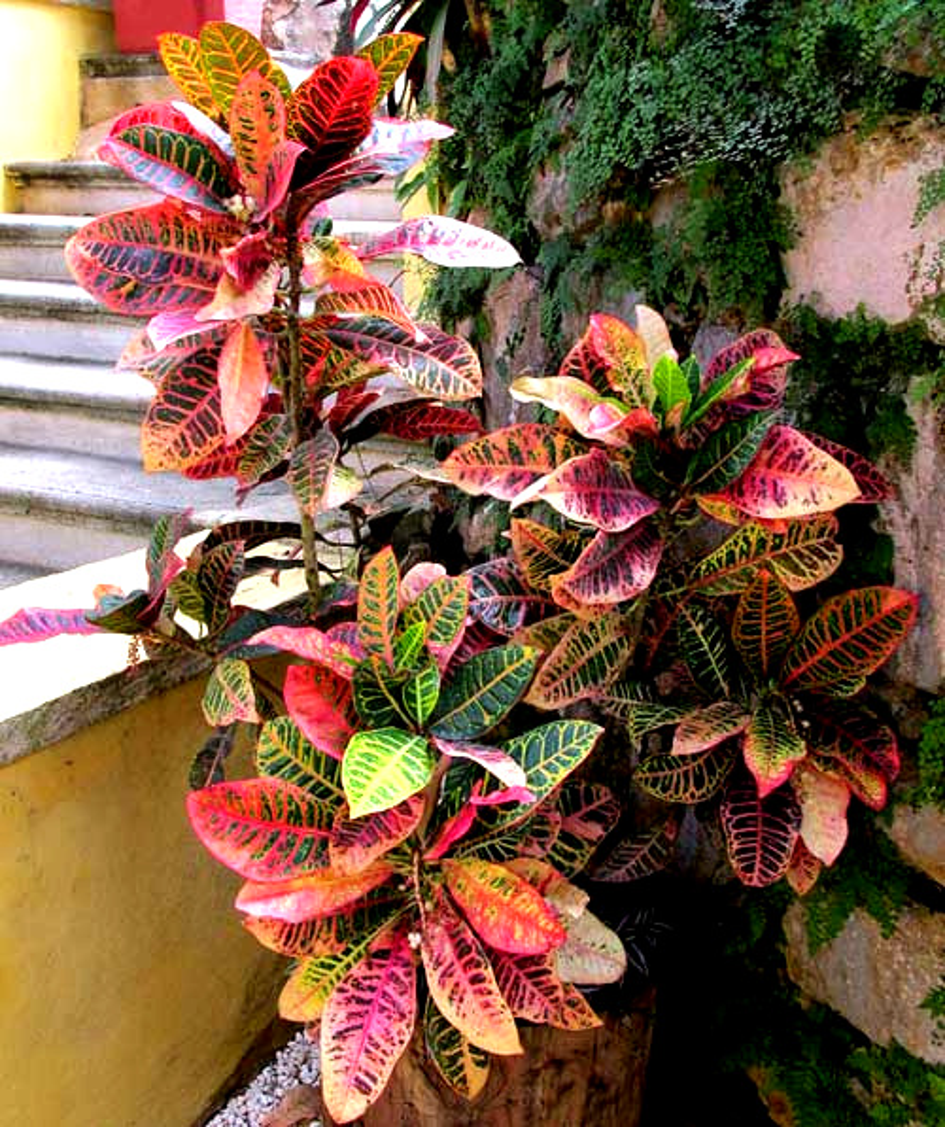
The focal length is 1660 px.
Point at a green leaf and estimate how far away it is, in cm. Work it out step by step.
Position in the image: (772, 553)
Opposite edges: (690, 575), (836, 541)
Span in the image = √((836 - 690)² + (575 - 541)²) = 150 px
True span ≈ 16.8 cm
Distance from the camera = focal length · true span / span in the image = 1660 · 16.8 / 150 = 185.9 cm
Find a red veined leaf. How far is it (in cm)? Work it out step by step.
Position in the image: (150, 258)
Opposite edges: (68, 265), (239, 237)
Span in the image = √((239 - 68)² + (265 - 237)²) = 173 px
True span ≈ 19.4 cm
Distance from the camera = focal length · true span / span in the image = 1660 · 19.4 / 173 = 186.2 cm
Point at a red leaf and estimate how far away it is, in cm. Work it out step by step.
Position in the image: (592, 492)
Opposite edges: (518, 494), (658, 503)
Span in the image = √((658 - 518)² + (503 - 494)²) = 140 px
True span ≈ 15.2 cm
Distance from the camera = focal length · true span / span in the image = 1660 · 15.2 / 140 = 180.2 cm
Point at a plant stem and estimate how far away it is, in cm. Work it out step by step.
Position in the image: (297, 396)
Opposite edges: (290, 207), (312, 611)
Span in the image = √((312 - 290)² + (611 - 207)²) = 405 px
True span ≈ 49.6 cm
Distance from the camera = focal length · true span / span in the image = 1660 · 49.6 / 405 = 203.3 cm
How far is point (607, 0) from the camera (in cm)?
221.3
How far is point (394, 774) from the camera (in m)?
1.682
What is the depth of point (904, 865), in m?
2.024
